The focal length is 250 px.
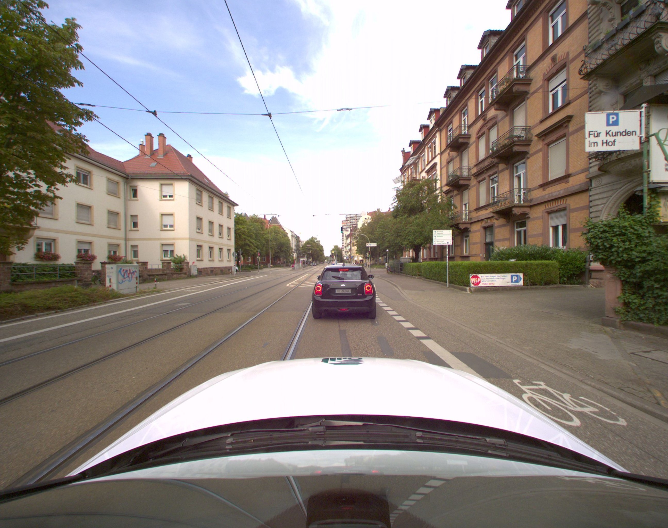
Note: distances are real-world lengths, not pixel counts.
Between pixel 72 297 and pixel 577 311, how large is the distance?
16696mm

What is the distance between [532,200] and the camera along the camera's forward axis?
14.7 metres

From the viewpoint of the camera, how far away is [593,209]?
11099mm

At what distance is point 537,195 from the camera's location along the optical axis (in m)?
14.3

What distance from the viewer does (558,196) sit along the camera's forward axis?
1282cm

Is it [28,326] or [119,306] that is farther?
[119,306]

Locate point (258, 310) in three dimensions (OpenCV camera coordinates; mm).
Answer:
(-2634, 1568, 8240)

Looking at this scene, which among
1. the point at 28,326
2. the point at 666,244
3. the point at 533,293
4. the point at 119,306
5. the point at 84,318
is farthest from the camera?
the point at 533,293

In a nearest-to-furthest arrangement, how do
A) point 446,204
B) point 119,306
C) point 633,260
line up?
point 633,260 < point 119,306 < point 446,204

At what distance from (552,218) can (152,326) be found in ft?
60.1

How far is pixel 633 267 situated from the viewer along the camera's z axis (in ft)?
15.6

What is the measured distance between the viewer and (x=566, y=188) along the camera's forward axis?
12.5 m

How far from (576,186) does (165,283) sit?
2669 centimetres

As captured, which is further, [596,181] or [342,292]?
[596,181]

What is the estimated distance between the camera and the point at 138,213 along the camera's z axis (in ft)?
81.8

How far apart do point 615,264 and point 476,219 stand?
16.2 m

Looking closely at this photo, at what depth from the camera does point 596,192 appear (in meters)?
10.9

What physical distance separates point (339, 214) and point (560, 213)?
87.0 feet

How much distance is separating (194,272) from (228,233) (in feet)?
36.5

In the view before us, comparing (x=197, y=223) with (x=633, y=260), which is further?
(x=197, y=223)

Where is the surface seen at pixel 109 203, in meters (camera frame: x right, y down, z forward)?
(-21.08, -5.41, 23.02)

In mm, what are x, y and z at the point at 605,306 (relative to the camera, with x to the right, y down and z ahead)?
(5603, 904, 5252)

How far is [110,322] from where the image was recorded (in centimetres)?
668
